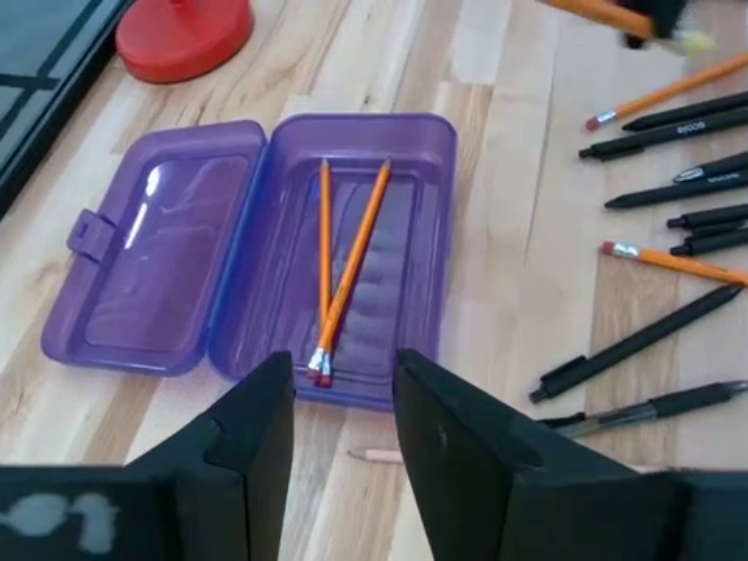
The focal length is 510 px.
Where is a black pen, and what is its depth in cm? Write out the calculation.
Location: (580, 368)
Endpoints: (530, 395), (740, 285)
Size in the image = √((740 - 530)² + (395 - 285)²) = 237 px
Real size ≈ 14.3 cm
Depth = focal length · real size / size in the image = 510 · 14.3 / 237 = 30.8 cm
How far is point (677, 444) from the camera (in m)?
0.268
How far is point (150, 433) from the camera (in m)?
0.333
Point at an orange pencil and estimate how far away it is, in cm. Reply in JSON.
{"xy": [354, 259], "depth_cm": 35.7}
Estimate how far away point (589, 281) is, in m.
0.322
